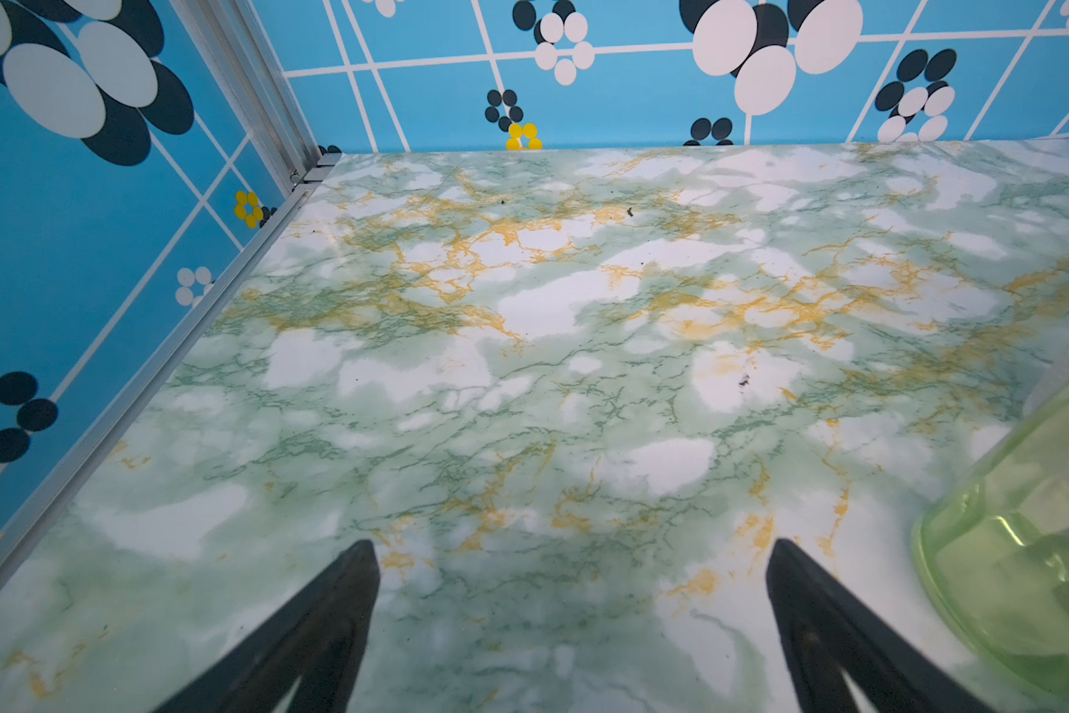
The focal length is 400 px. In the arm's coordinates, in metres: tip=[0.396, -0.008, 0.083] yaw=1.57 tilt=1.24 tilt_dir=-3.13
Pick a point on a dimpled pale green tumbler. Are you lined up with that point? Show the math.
Dimpled pale green tumbler: pixel (1014, 545)
Spot straight below the gripper: (568, 627)
Gap right in the image ~ 0.142 m
Gap up in the image ~ 0.012 m
Image right, in the arm's axes = (cos(yaw), sin(yaw)) = (cos(1.57), sin(1.57)) = (0.001, 1.000)
Image up, in the arm's axes = (-sin(yaw), cos(yaw)) = (-1.000, 0.001)
Move = gap right * image right + gap up * image up = 0.142 * (0.001, 1.000) + 0.012 * (-1.000, 0.001) = (-0.012, 0.142) m
Target = tip + move = (0.396, -0.008) + (-0.012, 0.142) = (0.384, 0.134) m
Length of the move = sqrt((-0.012)**2 + 0.142**2) = 0.143 m
Lined up (within 0.02 m)? 0.143 >= 0.02, so no
